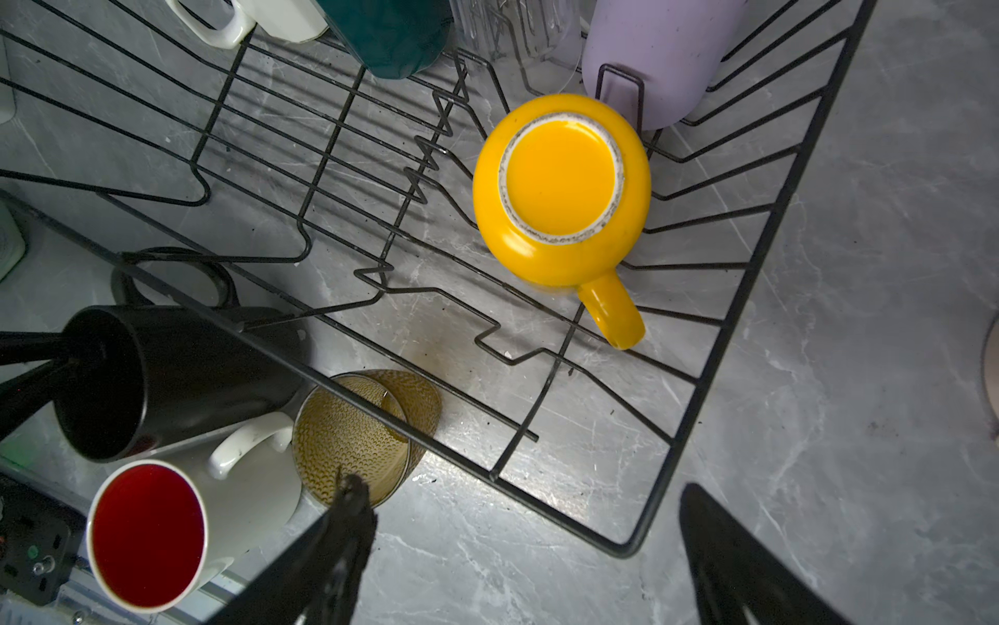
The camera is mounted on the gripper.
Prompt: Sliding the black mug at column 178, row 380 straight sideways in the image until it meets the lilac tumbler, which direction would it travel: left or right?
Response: right

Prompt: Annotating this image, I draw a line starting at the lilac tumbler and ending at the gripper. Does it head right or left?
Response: left

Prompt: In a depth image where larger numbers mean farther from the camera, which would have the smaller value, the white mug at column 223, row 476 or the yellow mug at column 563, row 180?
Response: the yellow mug

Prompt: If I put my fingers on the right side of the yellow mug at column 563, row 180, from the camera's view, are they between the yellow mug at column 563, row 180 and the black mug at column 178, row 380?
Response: no

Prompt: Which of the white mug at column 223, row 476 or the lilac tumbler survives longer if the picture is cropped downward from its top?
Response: the white mug

